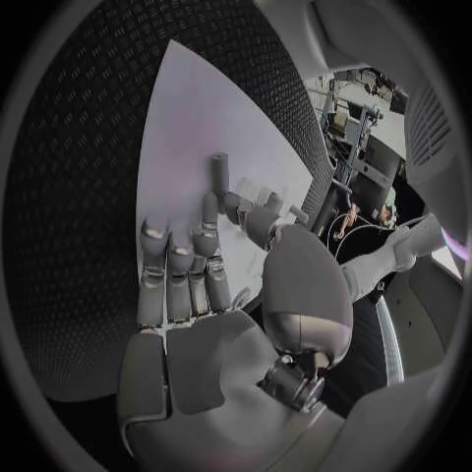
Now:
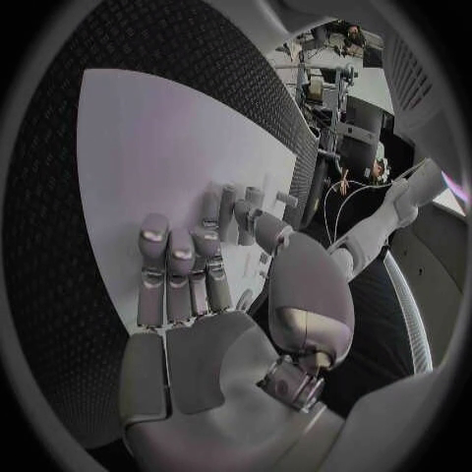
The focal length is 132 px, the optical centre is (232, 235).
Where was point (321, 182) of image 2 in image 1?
[329, 211]
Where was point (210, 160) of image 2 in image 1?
[243, 156]
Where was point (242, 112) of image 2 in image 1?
[275, 124]
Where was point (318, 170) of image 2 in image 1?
[328, 199]
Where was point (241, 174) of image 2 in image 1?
[264, 177]
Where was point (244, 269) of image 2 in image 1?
[247, 268]
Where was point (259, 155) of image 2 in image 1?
[281, 166]
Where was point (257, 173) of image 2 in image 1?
[277, 181]
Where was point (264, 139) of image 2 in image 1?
[288, 153]
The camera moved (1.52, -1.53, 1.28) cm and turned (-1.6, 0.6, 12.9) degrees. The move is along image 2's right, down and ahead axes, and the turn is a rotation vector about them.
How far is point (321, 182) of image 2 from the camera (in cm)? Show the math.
Same point in image 1: (329, 211)
Lens distortion: too large to triangulate
Depth ≈ 114.5 cm
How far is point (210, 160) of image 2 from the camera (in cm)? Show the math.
Same point in image 1: (243, 156)
Lens distortion: too large to triangulate
Depth ≈ 11.9 cm
